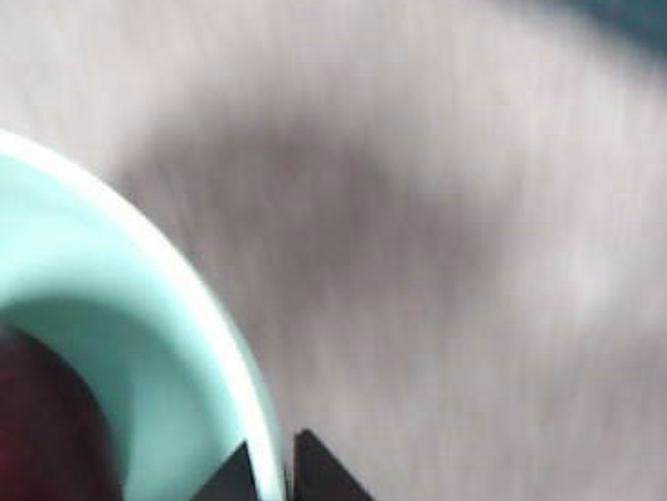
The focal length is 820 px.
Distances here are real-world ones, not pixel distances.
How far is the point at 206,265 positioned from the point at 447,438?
2.49 inches

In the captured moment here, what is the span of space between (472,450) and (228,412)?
0.183ft

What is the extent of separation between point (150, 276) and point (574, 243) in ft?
0.268

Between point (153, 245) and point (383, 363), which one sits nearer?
point (153, 245)

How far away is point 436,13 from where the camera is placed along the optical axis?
0.562 ft

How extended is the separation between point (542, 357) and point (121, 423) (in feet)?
0.265

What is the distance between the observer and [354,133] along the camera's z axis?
0.174 meters

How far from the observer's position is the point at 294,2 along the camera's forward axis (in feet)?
0.589

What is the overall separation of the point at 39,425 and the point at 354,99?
0.095m

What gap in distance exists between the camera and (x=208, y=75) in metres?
0.184

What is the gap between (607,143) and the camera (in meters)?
0.161

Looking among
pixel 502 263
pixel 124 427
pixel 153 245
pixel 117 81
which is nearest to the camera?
pixel 153 245

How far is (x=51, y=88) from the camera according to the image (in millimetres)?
195

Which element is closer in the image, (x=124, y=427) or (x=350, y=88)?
(x=124, y=427)

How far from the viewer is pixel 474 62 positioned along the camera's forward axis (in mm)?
169

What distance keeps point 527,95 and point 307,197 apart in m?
0.049

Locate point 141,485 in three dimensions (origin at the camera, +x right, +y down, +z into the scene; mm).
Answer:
(-34, 42, 143)

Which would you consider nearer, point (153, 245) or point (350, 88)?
point (153, 245)

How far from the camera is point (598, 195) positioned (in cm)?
16.1

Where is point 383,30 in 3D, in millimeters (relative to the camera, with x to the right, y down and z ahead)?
(10, -46, 174)

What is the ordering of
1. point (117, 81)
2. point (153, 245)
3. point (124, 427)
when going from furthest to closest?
point (117, 81)
point (124, 427)
point (153, 245)

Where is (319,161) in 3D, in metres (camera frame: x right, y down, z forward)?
(-0.003, -0.019, 0.176)

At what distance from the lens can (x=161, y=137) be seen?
18.6cm
